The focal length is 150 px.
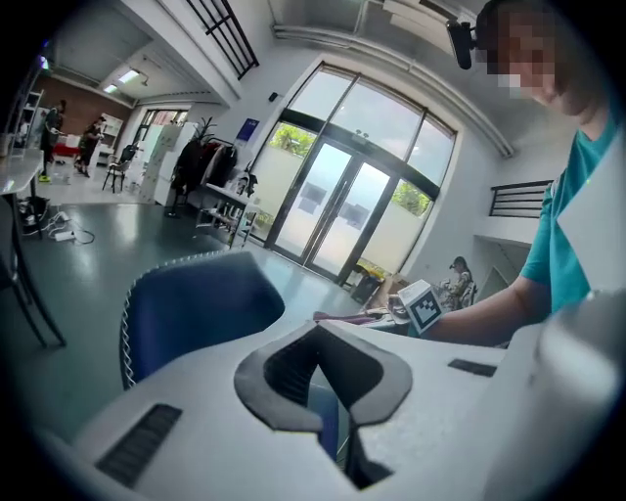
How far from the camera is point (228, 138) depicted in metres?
2.243

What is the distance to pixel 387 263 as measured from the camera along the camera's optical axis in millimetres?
2821

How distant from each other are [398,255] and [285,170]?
111.51 inches

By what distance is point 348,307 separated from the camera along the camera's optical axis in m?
2.250

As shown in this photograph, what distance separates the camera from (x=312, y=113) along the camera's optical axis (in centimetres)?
244.9

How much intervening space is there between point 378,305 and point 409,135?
3507mm

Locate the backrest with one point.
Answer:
(195, 314)

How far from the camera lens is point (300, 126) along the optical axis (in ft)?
8.131

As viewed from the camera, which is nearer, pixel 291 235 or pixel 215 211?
pixel 215 211

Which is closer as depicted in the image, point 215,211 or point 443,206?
point 215,211

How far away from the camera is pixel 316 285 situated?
2.492 meters

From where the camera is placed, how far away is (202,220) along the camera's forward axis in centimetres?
223.8

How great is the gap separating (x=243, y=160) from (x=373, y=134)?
2.560 m

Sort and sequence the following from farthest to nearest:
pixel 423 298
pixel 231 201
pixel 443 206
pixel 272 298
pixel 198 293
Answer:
pixel 443 206 → pixel 231 201 → pixel 272 298 → pixel 423 298 → pixel 198 293

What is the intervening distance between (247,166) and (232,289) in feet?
8.983

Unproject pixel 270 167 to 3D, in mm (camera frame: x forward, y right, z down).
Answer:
(2686, -881, -1598)

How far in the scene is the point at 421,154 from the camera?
95.80 inches

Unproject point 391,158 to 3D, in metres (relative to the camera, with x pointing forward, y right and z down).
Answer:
(2.455, 1.508, -1.761)
